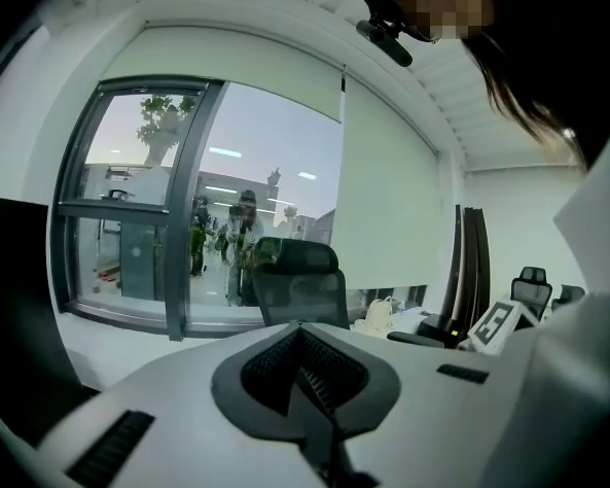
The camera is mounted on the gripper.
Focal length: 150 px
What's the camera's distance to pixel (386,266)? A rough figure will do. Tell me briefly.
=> Along the camera's viewing axis, pixel (386,266) is 122 cm out.
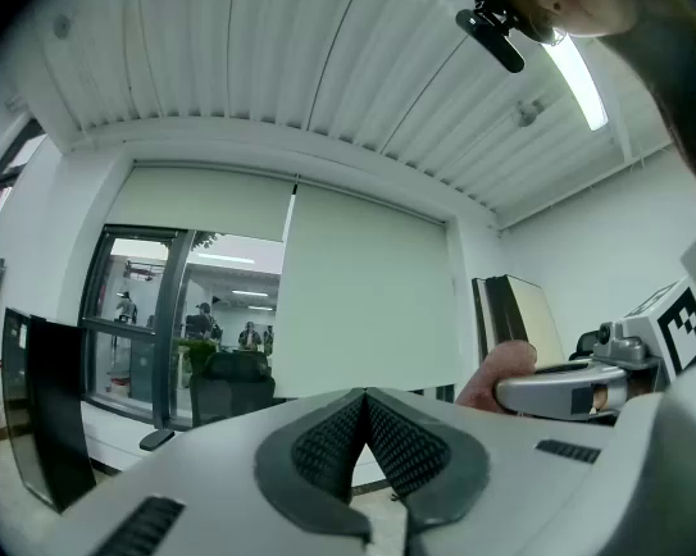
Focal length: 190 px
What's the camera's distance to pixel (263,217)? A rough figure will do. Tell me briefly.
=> Along the camera's viewing axis, pixel (263,217) is 157 cm out.
